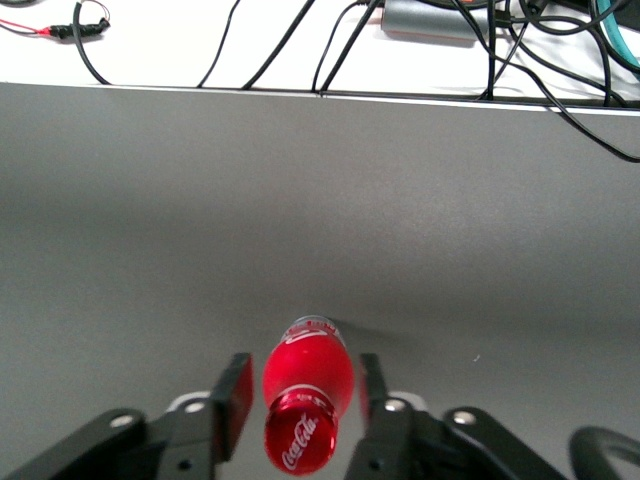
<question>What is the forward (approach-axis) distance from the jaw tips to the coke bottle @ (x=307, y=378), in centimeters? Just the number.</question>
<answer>1.7</answer>
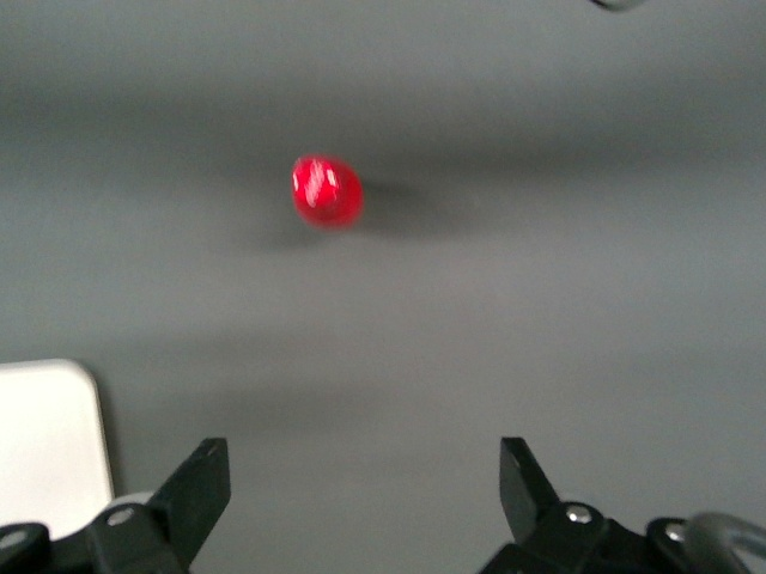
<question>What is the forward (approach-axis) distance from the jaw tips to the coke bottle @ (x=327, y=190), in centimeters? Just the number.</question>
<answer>13.1</answer>
